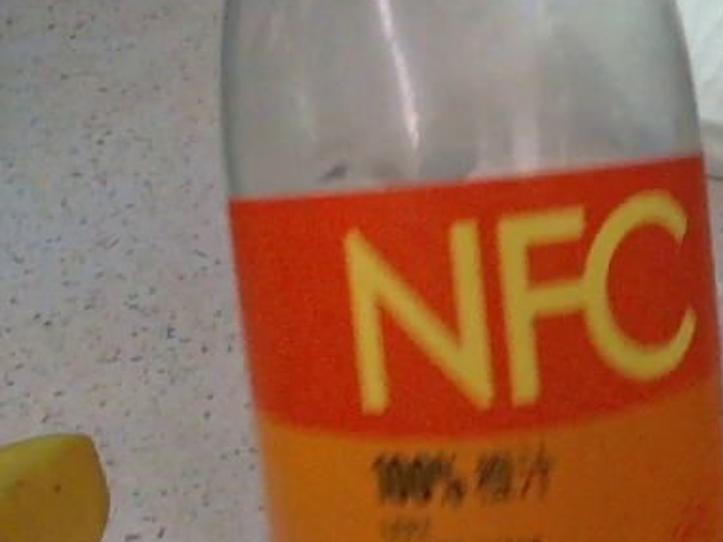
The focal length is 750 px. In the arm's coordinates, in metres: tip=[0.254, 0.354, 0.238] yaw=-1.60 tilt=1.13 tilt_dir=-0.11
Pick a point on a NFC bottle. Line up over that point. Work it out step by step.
NFC bottle: pixel (467, 362)
Spot straight below the gripper: (470, 472)
Gap right in the picture ≈ -0.005 m
Gap up in the picture ≈ 0.001 m
Picture right, in the arm's axes = (cos(yaw), sin(yaw)) = (cos(-1.60), sin(-1.60)) = (-0.029, -1.000)
Picture up, in the arm's axes = (-sin(yaw), cos(yaw)) = (1.000, -0.029)
Move = gap right × picture right + gap up × picture up = -0.005 × (-0.029, -1.000) + 0.001 × (1.000, -0.029) = (0.001, 0.005) m
Target = tip + move = (0.254, 0.354) + (0.001, 0.005) = (0.255, 0.359) m
Distance to move = √(0.001² + 0.005²) = 0.005 m
Lined up already (within 0.02 m)? 0.005 < 0.02, so yes
